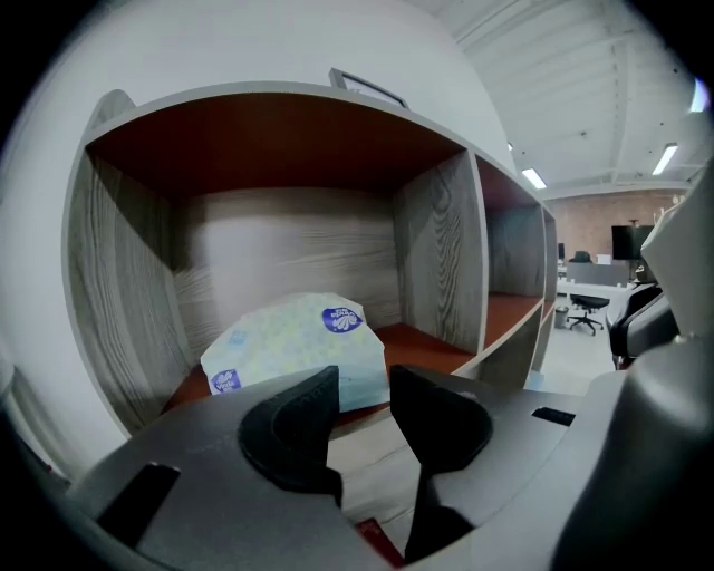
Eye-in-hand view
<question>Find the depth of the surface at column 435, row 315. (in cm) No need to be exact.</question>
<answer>approx. 20 centimeters</answer>
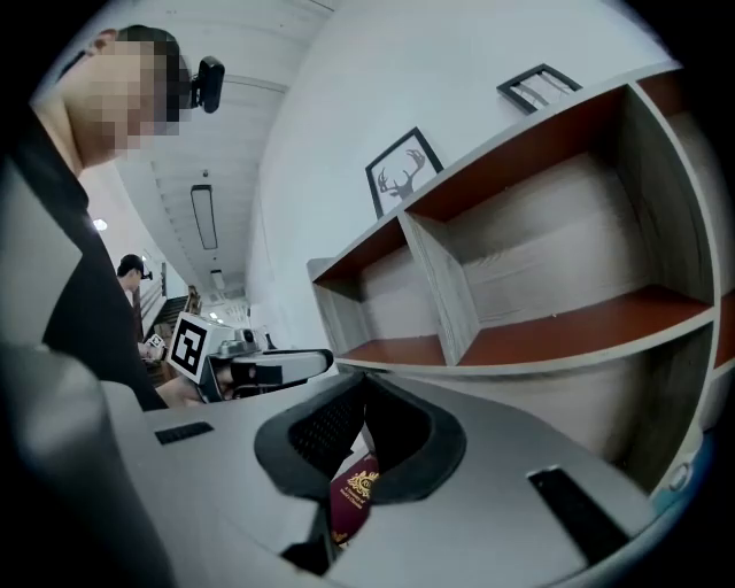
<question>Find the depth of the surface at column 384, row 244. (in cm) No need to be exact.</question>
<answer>approx. 32 centimeters</answer>
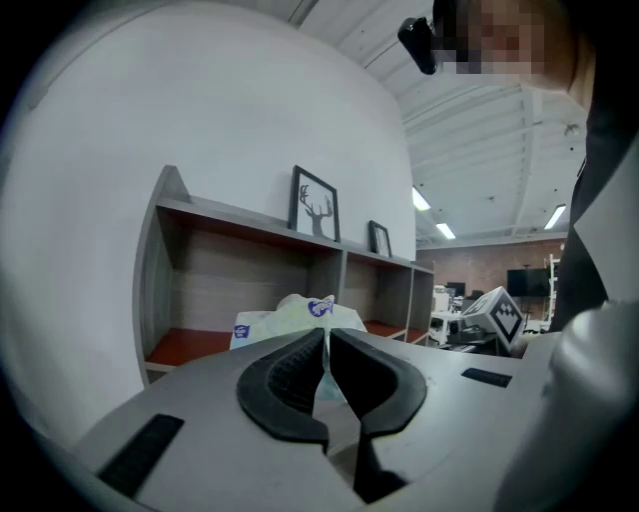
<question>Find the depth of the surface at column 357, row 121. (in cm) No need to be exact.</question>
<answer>approx. 56 centimeters</answer>
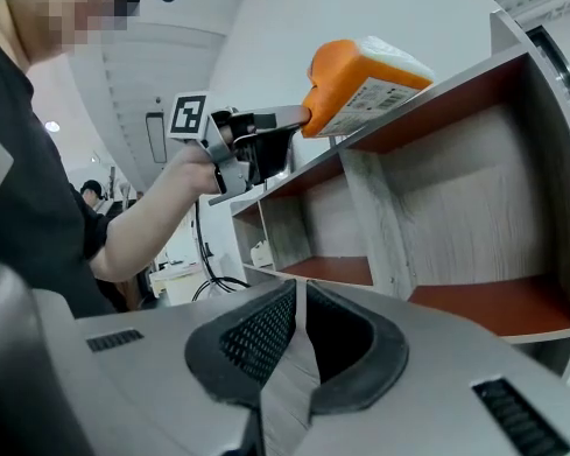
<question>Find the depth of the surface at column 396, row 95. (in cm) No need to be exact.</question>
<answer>approx. 14 centimeters</answer>
